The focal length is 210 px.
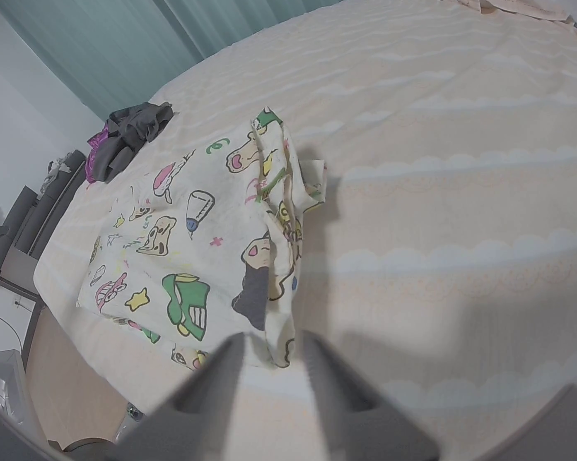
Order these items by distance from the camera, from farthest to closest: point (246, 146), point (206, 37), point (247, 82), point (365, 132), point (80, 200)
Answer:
point (206, 37), point (80, 200), point (247, 82), point (365, 132), point (246, 146)

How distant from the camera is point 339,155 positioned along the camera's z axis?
0.621 ft

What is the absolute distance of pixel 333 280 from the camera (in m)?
0.136

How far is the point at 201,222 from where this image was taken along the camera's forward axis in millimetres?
147

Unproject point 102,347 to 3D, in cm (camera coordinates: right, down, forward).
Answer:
(-21.7, 14.3, 18.0)

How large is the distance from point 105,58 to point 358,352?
249.8 centimetres

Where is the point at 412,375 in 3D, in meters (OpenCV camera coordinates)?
(0.067, 0.076, 0.093)

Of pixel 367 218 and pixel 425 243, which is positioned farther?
pixel 367 218

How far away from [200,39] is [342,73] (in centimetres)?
158.1

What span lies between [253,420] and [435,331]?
4.69 inches

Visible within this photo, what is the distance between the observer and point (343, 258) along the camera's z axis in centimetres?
14.1

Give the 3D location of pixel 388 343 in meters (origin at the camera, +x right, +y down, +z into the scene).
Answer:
(0.056, 0.062, 0.106)

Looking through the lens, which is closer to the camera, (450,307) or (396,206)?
(450,307)

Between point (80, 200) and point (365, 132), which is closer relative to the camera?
point (365, 132)

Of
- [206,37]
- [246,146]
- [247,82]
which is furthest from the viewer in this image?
[206,37]

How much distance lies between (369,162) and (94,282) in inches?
11.23

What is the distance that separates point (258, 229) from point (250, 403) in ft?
0.362

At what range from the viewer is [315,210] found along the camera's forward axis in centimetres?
17.1

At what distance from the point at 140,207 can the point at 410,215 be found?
0.234m

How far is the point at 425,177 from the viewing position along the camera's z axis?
0.146 meters

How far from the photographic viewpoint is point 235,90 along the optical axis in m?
0.402

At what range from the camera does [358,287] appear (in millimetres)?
128

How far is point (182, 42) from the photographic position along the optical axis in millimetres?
1132
